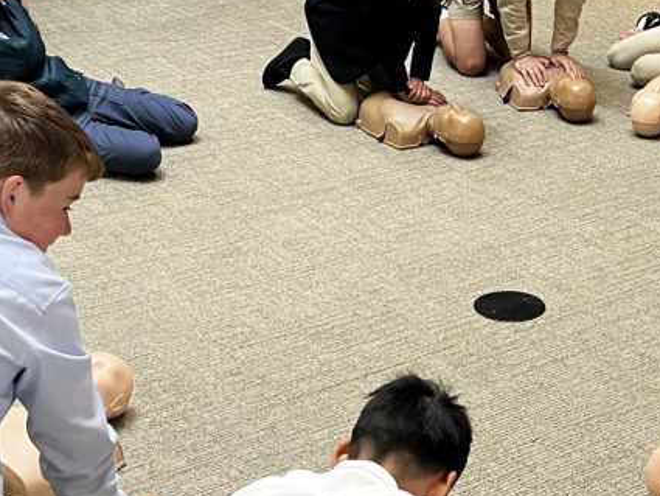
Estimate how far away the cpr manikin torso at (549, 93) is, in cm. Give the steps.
Edges: (498, 79), (596, 102)
Physical span ≈ 39.0 cm
Span in the image = √((596 − 498)² + (102 − 79)²) = 101 px
Focal length ≈ 1280 px
Distance = focal length × physical span / span in the image = 1280 × 39.0 / 101 = 494.3 cm
